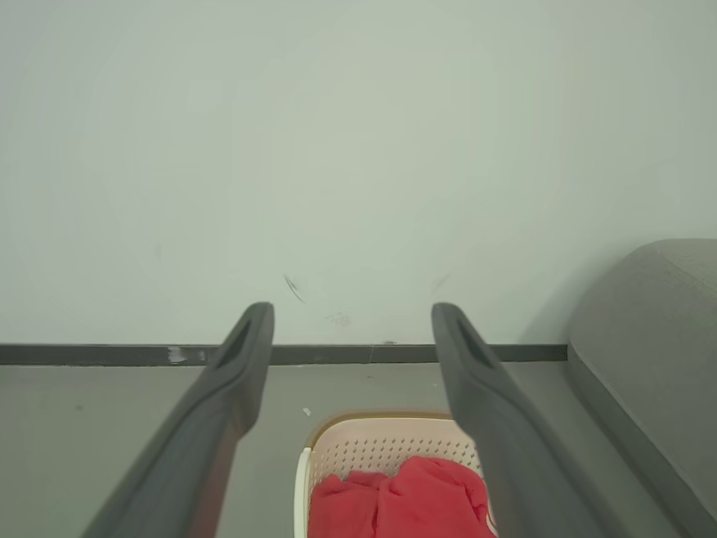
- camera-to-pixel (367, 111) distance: 534 millimeters
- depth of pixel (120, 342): 686 millimeters
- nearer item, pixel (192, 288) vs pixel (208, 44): Pixel (208, 44)
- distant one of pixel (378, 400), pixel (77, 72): Pixel (378, 400)
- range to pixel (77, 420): 606 millimeters
